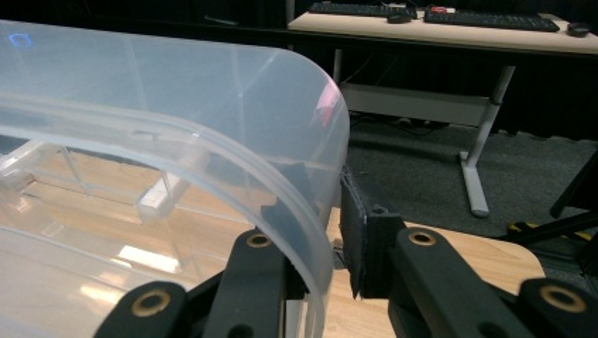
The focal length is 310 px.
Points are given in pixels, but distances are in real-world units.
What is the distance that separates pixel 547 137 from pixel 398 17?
4.820ft

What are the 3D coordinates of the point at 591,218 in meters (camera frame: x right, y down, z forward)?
(0.975, 0.166, 1.013)

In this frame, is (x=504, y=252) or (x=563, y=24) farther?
(x=563, y=24)

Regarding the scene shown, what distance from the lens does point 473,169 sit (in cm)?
158.9

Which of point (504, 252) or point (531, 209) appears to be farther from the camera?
point (531, 209)

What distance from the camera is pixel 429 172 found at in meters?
1.627

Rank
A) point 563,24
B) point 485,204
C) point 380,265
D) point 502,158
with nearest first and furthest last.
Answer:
point 380,265 < point 563,24 < point 485,204 < point 502,158

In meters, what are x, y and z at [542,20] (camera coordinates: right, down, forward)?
(0.893, -0.545, 1.115)

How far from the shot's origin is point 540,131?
1888 millimetres

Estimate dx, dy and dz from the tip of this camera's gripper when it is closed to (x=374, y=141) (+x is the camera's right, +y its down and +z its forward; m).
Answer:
(0.456, -0.175, 1.761)

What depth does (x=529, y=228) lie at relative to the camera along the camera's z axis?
114.3 cm

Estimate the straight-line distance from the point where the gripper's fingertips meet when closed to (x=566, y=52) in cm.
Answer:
112.6

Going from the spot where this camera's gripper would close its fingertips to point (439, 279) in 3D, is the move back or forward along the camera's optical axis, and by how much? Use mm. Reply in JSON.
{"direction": "back", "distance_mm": 56}

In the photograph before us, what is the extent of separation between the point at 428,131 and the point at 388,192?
69.4 centimetres

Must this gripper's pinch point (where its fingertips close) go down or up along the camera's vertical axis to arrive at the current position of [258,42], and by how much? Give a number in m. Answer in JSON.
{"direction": "up", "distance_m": 0.430}

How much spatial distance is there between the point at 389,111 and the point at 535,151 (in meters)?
0.947

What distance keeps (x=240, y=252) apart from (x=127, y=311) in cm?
2.3

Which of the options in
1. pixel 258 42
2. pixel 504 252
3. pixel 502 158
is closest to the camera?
pixel 504 252

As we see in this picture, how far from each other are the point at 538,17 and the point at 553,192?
0.854 metres

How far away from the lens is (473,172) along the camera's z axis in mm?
1567

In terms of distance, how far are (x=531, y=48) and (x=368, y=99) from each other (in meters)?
0.790

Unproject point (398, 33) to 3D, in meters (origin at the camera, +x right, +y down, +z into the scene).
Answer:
(0.329, -0.448, 1.003)

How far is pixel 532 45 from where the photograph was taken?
90.4cm

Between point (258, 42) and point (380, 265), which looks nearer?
point (380, 265)

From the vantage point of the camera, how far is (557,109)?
179.6 cm

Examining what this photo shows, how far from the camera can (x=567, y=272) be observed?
1.105 meters

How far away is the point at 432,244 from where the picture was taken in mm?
67
